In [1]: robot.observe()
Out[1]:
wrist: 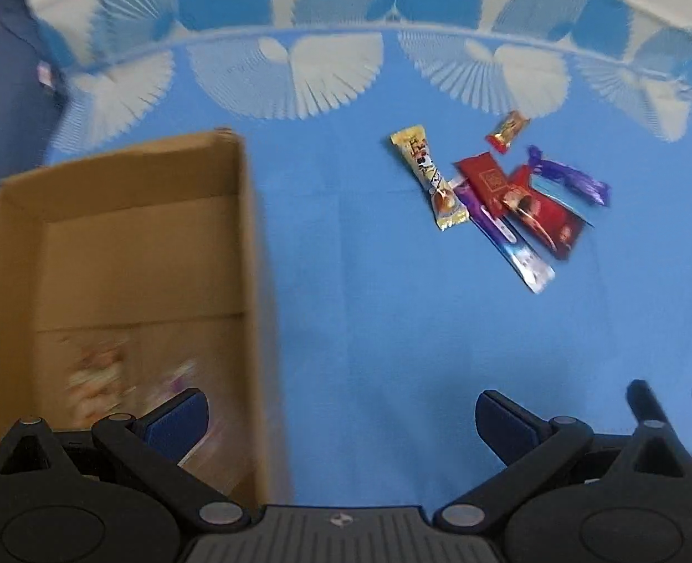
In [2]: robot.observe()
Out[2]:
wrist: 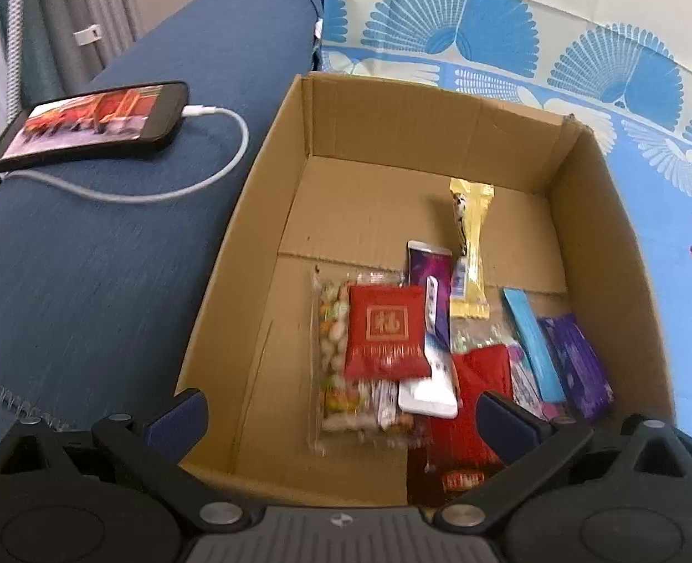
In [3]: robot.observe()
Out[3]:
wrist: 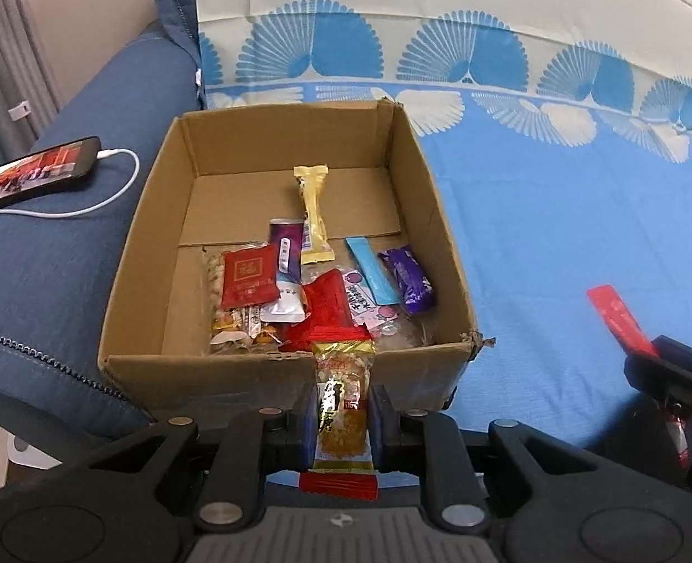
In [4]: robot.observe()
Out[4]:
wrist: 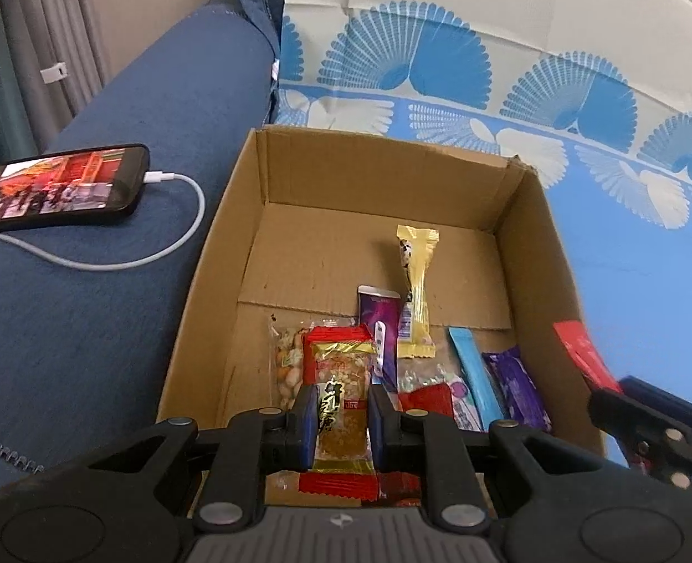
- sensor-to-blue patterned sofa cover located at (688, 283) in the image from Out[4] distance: 46.3 cm
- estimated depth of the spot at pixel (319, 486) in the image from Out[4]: 14.0 cm
